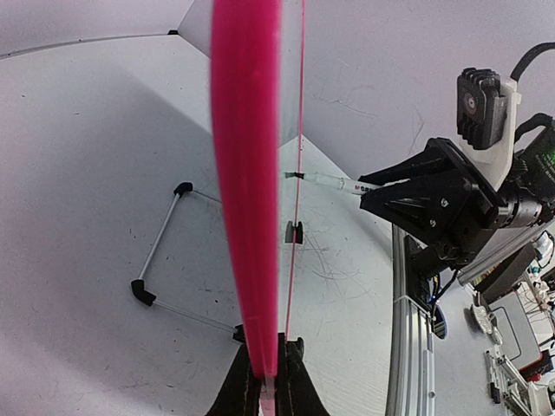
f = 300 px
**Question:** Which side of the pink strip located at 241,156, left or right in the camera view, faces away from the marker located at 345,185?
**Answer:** left

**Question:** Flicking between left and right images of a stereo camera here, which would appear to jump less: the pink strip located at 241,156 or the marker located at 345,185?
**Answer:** the marker

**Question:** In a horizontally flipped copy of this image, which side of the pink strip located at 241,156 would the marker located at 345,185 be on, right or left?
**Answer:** left

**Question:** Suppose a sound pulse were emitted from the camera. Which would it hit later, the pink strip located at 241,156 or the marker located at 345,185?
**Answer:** the marker

